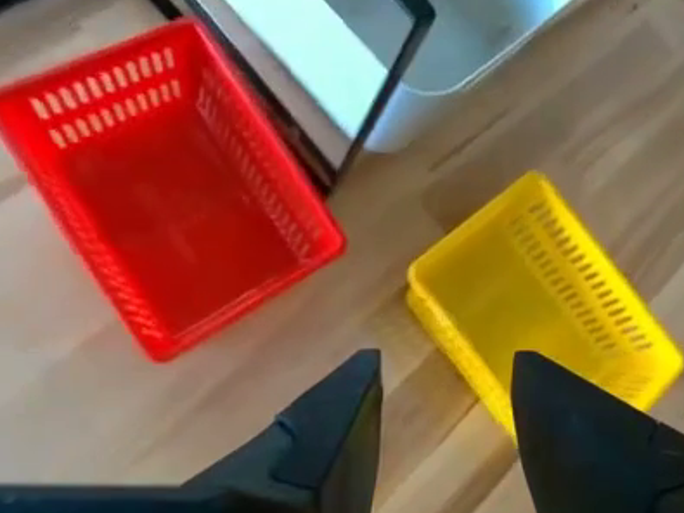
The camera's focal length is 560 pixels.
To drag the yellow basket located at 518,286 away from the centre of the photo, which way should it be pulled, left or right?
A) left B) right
B)
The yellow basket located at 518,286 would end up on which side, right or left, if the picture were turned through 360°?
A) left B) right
B)
